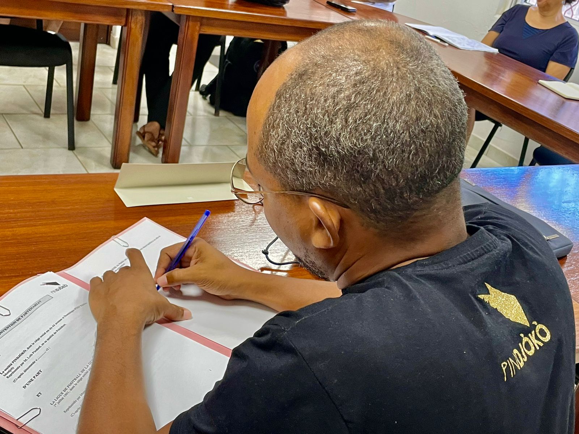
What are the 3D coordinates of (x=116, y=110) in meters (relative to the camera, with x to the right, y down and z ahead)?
(-0.77, -0.48, 2.56)

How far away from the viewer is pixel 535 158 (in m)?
3.07

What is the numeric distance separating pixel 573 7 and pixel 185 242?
3.92m

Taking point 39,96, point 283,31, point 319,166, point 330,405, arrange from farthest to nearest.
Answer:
point 39,96
point 283,31
point 319,166
point 330,405

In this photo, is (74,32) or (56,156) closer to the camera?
(56,156)

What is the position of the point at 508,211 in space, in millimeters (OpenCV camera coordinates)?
(349, -8, 913)

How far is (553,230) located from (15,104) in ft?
9.90

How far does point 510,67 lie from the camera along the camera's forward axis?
283cm

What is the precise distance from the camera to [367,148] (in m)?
0.60

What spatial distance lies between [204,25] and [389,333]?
7.01 feet

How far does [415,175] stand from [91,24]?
105 inches

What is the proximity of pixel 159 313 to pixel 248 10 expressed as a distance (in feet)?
6.39

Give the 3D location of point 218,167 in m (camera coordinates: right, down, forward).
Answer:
(-0.15, -0.11, 1.24)

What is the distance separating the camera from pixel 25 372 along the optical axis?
73 centimetres

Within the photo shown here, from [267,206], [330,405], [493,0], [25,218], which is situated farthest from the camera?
[493,0]

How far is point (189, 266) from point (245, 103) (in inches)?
120

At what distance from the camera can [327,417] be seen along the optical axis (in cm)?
54

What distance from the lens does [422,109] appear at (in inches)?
23.6

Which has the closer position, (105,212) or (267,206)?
(267,206)

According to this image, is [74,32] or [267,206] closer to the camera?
[267,206]

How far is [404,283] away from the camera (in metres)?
0.61

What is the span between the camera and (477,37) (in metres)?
4.48

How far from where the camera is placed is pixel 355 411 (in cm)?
53
